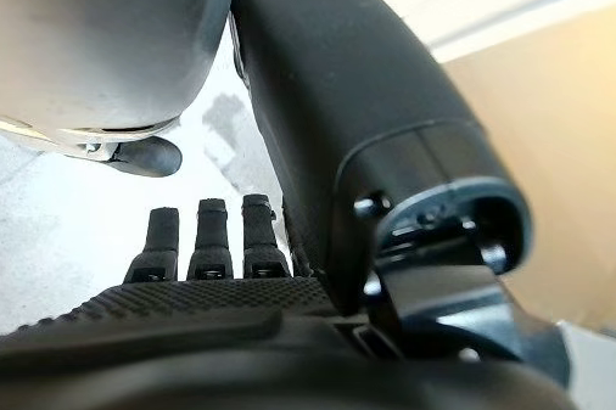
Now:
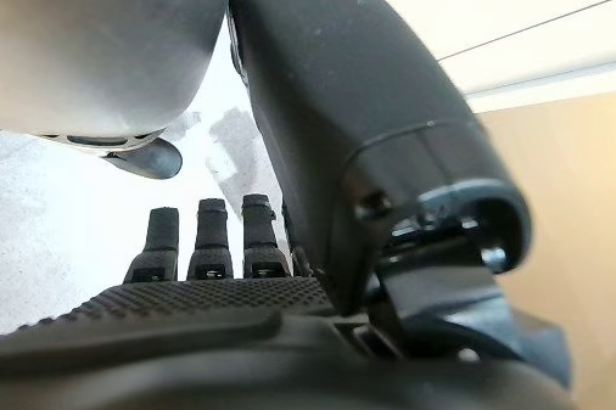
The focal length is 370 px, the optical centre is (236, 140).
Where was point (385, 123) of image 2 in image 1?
on the gripper
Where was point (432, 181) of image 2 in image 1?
on the gripper
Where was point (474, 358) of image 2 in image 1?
on the gripper
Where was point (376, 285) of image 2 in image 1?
on the gripper
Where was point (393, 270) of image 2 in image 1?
on the gripper
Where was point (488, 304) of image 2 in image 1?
on the gripper
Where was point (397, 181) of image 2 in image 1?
on the gripper
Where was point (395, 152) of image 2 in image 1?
on the gripper
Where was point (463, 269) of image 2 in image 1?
on the gripper
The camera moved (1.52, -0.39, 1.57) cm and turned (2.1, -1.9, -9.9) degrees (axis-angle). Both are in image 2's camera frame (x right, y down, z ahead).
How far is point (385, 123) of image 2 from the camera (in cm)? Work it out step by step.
In image 1: it moves with the camera, so can't triangulate
Estimated depth ≈ 5.3 cm
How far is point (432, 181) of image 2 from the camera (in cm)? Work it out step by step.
In image 1: it moves with the camera, so can't triangulate
Estimated depth ≈ 4.8 cm
